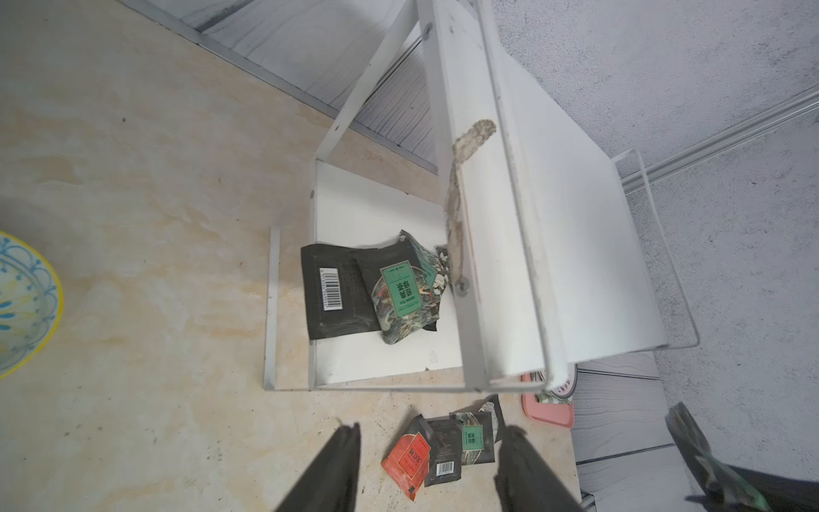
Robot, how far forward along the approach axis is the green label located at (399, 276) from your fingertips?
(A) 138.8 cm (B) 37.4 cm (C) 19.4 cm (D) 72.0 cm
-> (C) 19.4 cm
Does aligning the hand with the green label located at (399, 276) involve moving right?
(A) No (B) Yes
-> (A) No
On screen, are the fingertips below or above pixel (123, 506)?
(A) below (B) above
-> (B) above
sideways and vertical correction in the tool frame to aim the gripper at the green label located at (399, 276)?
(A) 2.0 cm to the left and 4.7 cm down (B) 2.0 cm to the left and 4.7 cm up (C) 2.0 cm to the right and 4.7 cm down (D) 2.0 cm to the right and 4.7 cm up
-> (A) 2.0 cm to the left and 4.7 cm down
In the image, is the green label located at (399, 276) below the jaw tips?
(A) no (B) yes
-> (A) no
